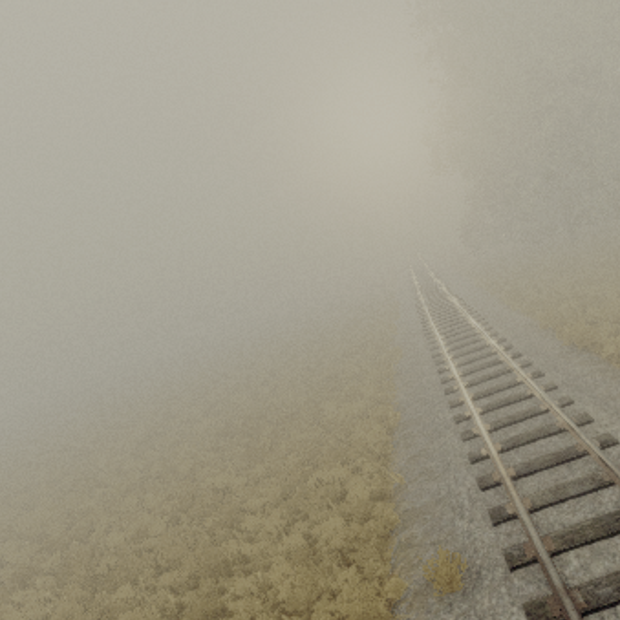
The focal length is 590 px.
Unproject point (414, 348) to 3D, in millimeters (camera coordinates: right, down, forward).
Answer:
(4369, 1650, 23742)

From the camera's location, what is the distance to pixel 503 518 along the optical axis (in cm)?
813

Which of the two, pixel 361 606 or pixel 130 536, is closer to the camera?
pixel 361 606

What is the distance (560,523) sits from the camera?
7467mm

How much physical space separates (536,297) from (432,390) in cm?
1108

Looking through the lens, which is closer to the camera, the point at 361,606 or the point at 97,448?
the point at 361,606

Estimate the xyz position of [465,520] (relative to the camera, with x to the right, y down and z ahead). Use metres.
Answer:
(2.49, 3.40, 8.80)

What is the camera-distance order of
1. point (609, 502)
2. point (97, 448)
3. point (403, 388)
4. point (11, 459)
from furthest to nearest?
point (11, 459) > point (97, 448) > point (403, 388) > point (609, 502)

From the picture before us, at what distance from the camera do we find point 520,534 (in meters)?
7.63

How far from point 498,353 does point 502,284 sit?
15938 millimetres

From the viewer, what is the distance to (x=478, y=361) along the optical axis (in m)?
17.5

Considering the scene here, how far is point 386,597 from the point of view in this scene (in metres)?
8.43

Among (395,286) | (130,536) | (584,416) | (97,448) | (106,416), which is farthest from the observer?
(395,286)

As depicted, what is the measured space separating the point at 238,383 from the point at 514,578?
2655 cm

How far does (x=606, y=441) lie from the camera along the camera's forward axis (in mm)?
9083

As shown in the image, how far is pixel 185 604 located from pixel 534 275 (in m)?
25.7

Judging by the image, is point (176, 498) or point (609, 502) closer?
point (609, 502)

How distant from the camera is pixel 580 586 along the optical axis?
237 inches

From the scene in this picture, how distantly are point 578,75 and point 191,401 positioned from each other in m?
27.2

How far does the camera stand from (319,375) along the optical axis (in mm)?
25975
